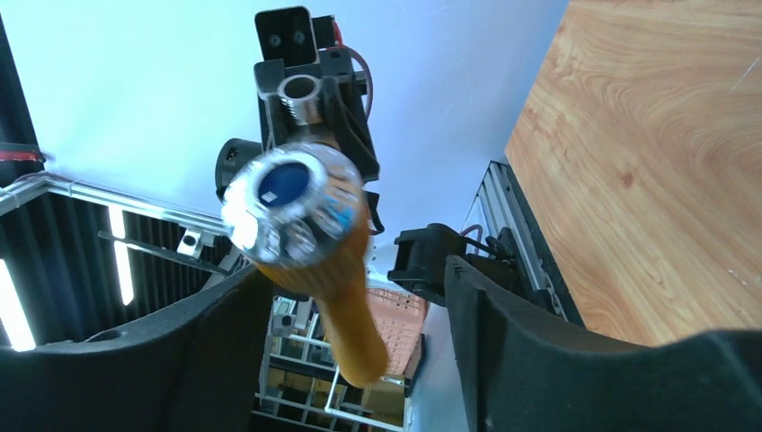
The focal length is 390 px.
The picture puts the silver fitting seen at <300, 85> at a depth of 18 centimetres.
